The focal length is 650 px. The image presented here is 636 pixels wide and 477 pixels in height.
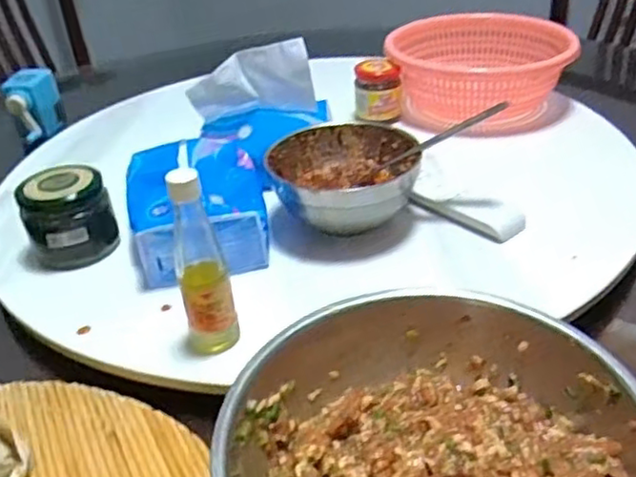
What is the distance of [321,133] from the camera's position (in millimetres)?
626

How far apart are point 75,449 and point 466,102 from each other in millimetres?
577

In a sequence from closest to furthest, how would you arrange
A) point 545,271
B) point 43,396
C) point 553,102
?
1. point 43,396
2. point 545,271
3. point 553,102

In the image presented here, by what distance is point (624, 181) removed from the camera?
620 mm

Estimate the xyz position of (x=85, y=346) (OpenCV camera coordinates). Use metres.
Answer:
(-0.171, 0.080, 0.486)

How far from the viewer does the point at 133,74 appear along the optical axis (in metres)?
1.740

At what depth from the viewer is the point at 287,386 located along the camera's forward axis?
15.70 inches

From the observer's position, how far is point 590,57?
1445mm

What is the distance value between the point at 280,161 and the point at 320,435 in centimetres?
28.7

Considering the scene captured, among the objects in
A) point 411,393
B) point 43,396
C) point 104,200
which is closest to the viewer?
point 411,393

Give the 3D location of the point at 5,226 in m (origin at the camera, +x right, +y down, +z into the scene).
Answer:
(-0.295, -0.011, 0.628)

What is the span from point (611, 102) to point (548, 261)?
1.095 m

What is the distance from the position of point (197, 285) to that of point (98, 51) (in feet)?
4.674

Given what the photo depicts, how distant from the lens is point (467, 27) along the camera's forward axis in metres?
0.830

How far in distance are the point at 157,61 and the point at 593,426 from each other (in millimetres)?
1602

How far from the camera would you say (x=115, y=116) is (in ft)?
2.758

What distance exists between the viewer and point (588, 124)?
74.1 cm

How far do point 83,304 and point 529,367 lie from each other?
345 millimetres

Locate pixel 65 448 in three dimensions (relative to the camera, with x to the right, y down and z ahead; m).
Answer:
(-0.162, 0.135, 0.426)

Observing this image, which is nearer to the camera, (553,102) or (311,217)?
(311,217)

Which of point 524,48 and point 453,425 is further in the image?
point 524,48

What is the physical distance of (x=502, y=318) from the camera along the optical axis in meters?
0.407

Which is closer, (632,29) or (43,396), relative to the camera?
(43,396)
